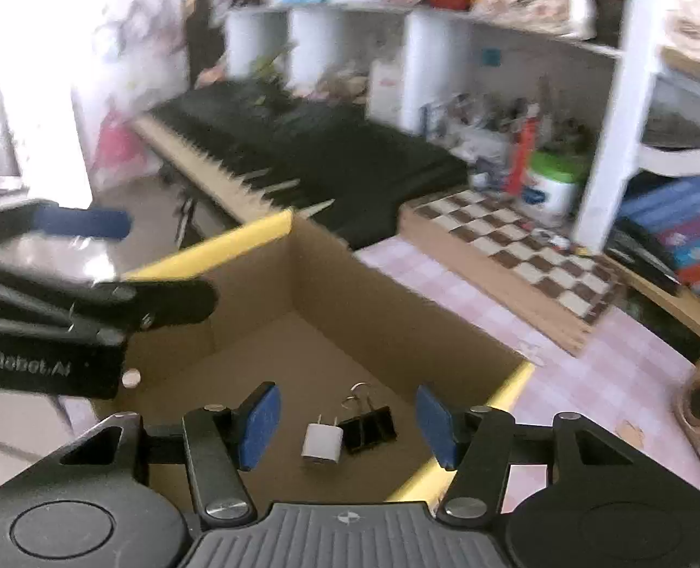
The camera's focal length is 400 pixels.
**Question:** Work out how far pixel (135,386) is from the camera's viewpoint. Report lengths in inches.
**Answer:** 12.5

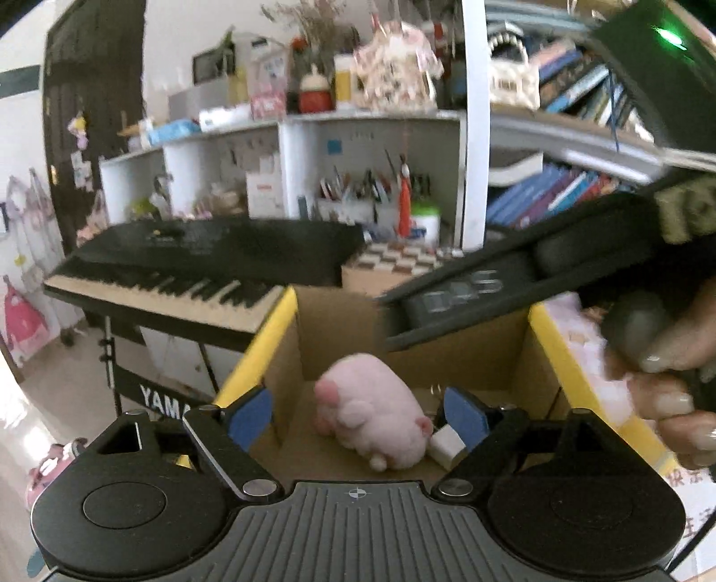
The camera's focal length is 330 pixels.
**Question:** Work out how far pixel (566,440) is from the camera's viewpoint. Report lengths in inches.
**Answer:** 2.8

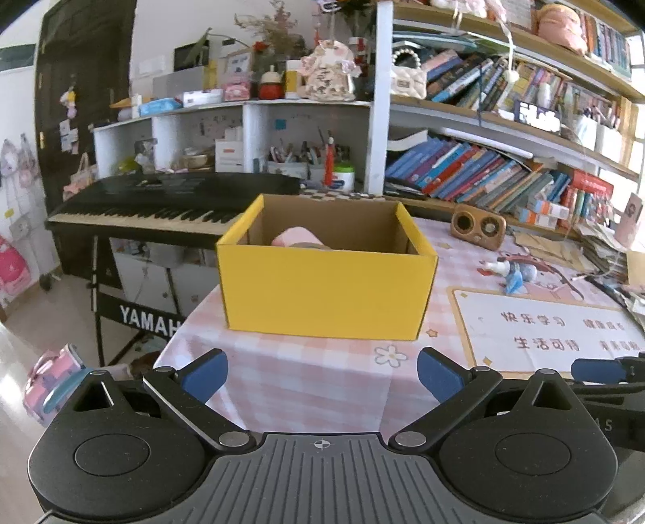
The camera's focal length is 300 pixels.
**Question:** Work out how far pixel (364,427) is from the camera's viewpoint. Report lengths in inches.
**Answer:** 14.3

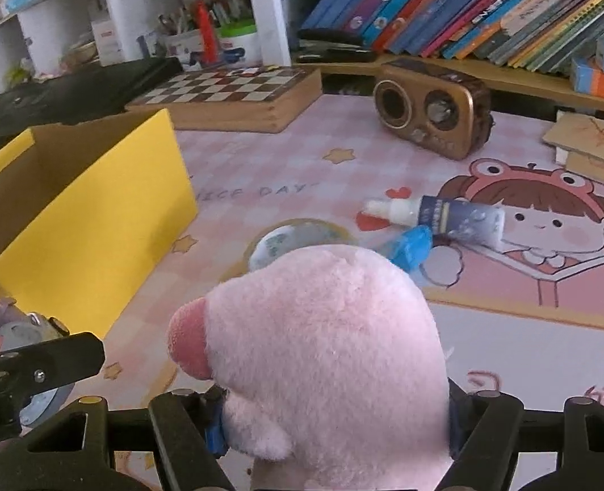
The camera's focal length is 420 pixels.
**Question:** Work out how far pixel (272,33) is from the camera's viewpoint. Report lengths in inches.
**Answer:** 23.8

